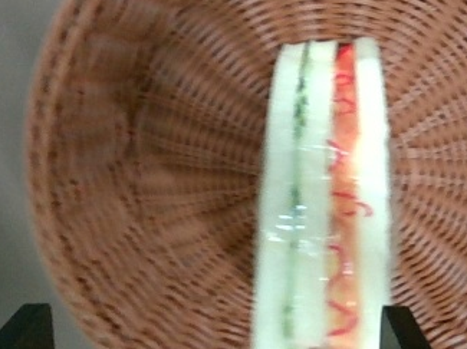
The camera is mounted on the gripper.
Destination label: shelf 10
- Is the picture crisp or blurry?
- The picture is somewhat blurry, with soft detail throughout.
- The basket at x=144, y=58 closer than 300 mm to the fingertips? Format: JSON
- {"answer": true}
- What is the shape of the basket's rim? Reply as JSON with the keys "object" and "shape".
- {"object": "basket rim", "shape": "round"}
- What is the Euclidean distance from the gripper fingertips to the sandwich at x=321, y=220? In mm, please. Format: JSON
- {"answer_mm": 66}
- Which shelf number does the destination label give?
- The destination label gives shelf 10.
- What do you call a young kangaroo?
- A joey
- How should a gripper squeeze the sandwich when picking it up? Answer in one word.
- Gently
